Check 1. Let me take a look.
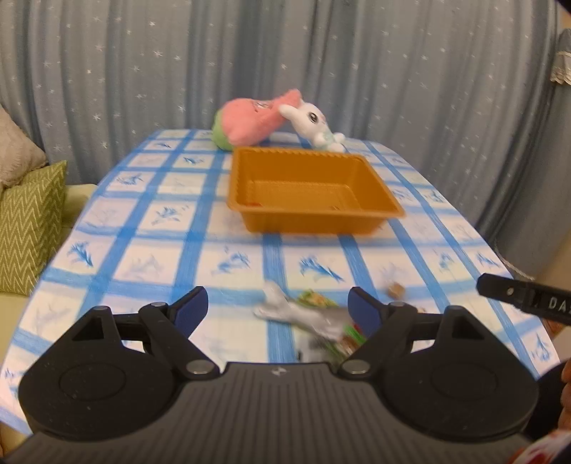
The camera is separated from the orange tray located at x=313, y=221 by 38.6 cm.
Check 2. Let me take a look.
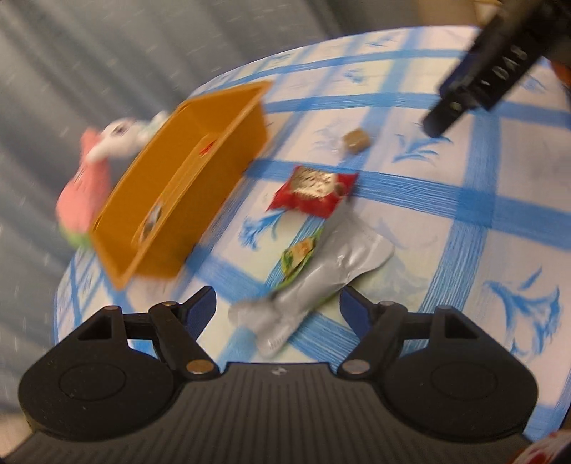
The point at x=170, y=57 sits 69.1 cm from the camera.
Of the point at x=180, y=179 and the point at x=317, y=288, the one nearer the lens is the point at x=317, y=288.
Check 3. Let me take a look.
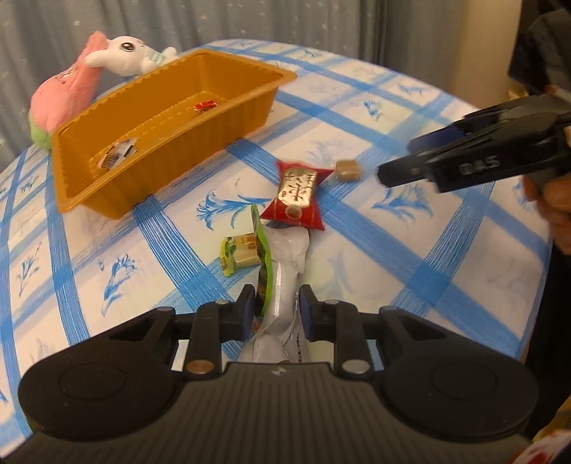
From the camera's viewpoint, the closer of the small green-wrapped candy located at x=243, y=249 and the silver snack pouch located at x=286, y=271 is the silver snack pouch.
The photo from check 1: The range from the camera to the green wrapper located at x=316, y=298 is 30.1 cm.
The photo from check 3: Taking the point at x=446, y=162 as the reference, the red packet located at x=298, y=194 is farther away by 6.2 cm.
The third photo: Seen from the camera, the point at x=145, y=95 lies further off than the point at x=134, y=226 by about 9.3 cm.
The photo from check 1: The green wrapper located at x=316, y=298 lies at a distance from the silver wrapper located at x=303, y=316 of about 3.7 cm.
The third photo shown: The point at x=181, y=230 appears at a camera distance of 21.6 cm.
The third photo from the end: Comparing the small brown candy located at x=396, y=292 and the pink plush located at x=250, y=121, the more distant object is the pink plush.
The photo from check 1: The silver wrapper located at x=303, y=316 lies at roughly 27.1 cm from the camera.
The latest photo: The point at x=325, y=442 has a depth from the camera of 3.7 cm.
